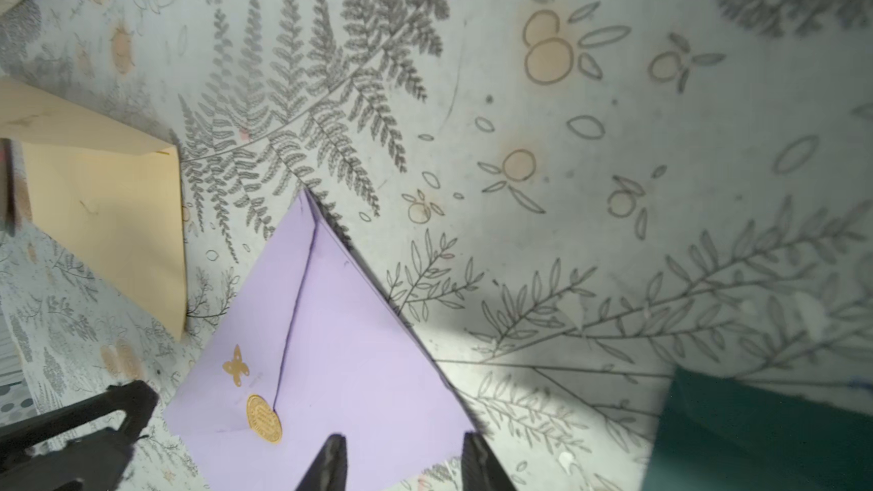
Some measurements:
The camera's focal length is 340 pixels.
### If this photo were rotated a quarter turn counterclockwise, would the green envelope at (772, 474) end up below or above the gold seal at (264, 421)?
above

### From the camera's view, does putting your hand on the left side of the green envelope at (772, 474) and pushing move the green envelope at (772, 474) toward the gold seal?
no

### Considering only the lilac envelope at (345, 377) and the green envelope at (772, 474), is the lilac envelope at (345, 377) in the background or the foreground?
the background

